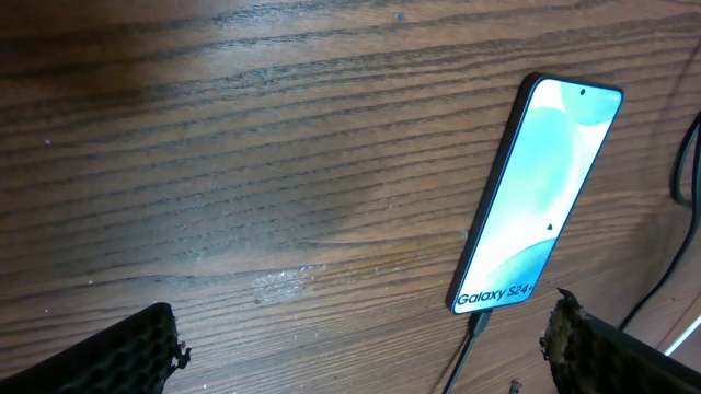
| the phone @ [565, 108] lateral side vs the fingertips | Right |
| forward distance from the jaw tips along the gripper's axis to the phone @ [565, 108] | 121 millimeters |
